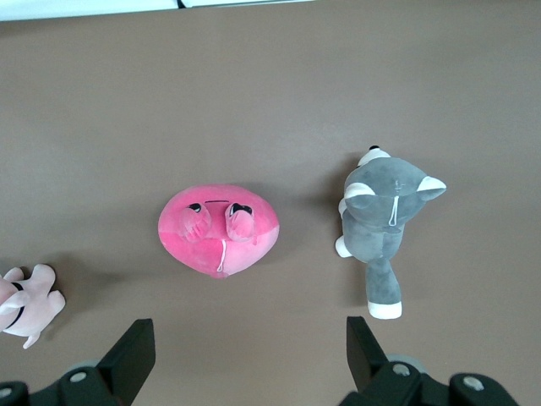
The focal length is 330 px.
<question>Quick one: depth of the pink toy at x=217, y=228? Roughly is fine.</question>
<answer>about 45 centimeters</answer>
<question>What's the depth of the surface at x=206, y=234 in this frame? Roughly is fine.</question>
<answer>about 44 centimeters</answer>
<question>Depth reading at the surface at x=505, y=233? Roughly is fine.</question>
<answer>about 62 centimeters</answer>
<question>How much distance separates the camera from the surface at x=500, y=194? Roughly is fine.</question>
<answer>about 61 centimeters</answer>
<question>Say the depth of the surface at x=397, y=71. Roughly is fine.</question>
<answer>about 58 centimeters</answer>
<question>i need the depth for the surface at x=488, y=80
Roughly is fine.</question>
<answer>about 59 centimeters</answer>
